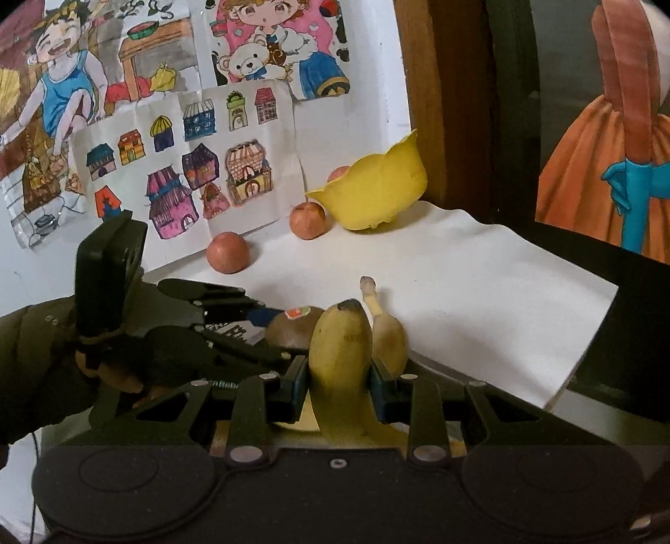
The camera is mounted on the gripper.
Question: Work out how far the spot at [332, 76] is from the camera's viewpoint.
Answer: 19 in

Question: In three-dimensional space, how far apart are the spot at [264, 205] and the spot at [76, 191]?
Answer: 13 in

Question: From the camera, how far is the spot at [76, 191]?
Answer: 13 in

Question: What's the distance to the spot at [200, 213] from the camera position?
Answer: 18 in

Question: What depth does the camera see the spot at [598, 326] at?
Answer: 10 in

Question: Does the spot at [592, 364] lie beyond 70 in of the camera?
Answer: No

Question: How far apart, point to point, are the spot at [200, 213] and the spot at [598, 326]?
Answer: 23 in

